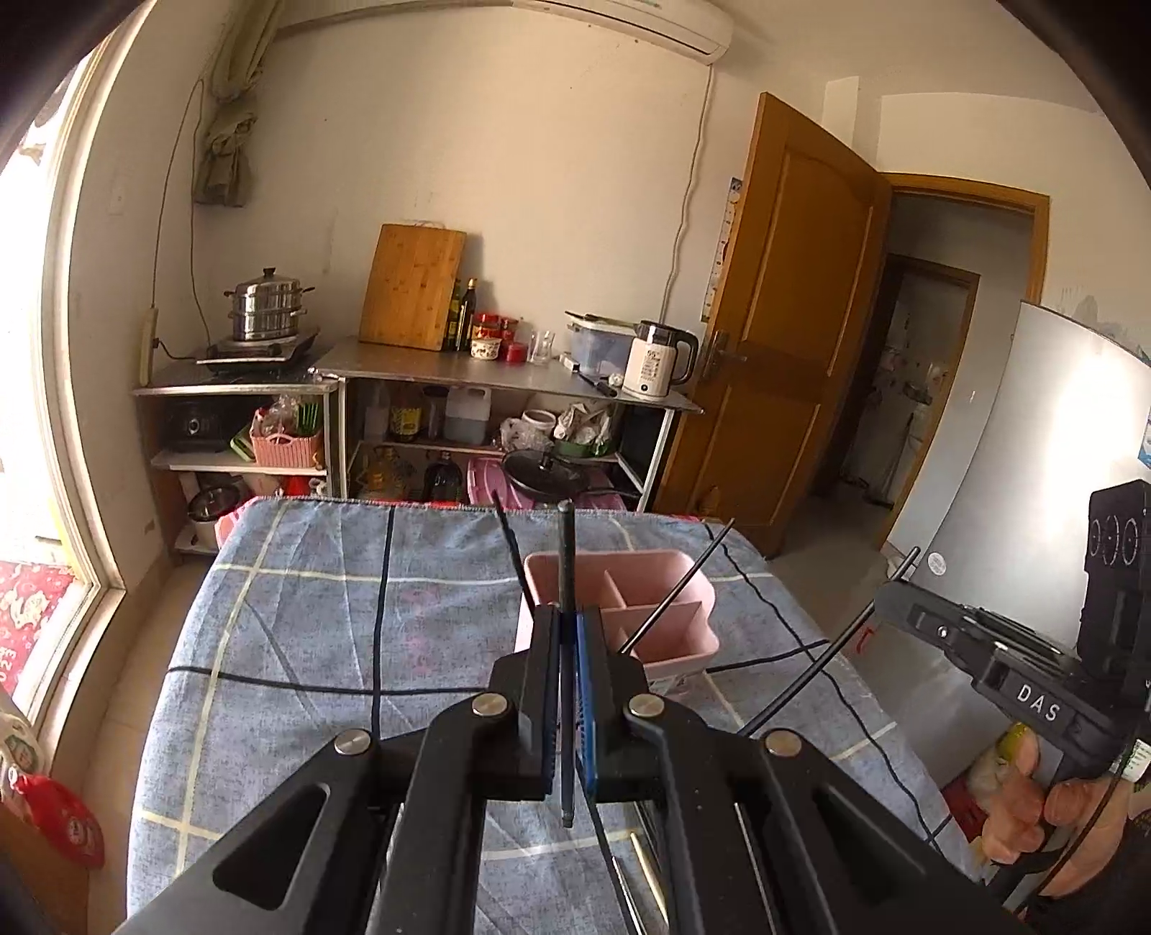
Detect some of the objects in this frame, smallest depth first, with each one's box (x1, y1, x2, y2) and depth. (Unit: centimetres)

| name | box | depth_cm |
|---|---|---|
| pink plastic organizer | [515, 550, 720, 680] | 38.1 |
| pink plastic basket | [250, 432, 324, 469] | 108.9 |
| white electric kettle | [623, 320, 699, 398] | 129.9 |
| wooden cutting board | [359, 224, 465, 350] | 130.8 |
| wooden door | [656, 94, 891, 556] | 137.8 |
| clear plastic container | [363, 381, 390, 443] | 142.7 |
| black frying pan | [501, 450, 638, 505] | 145.2 |
| clear plastic container | [565, 312, 635, 376] | 145.4 |
| clear plastic container | [444, 387, 491, 446] | 153.0 |

